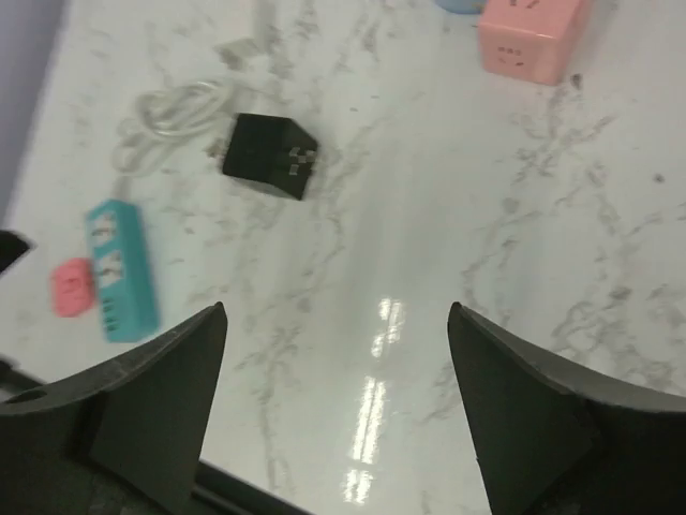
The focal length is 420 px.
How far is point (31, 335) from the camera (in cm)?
53.7
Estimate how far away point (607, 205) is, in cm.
29.7
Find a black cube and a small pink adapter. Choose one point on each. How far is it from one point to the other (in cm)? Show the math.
Black cube: at (270, 155), depth: about 35.3 cm
Small pink adapter: at (527, 37), depth: about 28.3 cm
Offset in the image plane: about 19.7 cm
Depth offset = 35.3 - 28.3 = 7.0 cm
Total distance = sqrt(offset in the image plane^2 + depth offset^2) = sqrt(19.7^2 + 7.0^2) = 20.9 cm
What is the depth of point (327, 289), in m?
0.376
